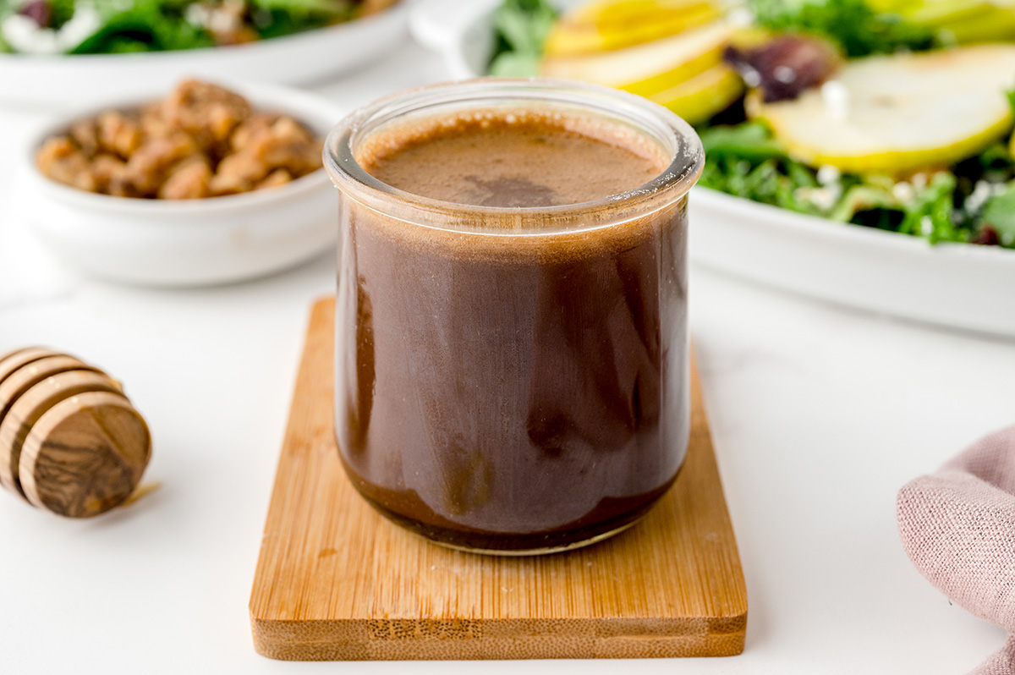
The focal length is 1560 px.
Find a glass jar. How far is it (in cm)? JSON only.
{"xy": [512, 335], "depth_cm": 28.3}
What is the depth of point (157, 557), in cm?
31.7
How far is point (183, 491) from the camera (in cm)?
33.5
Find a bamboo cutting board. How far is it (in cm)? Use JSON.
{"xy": [481, 595], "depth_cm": 29.6}
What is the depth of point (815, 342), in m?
0.391
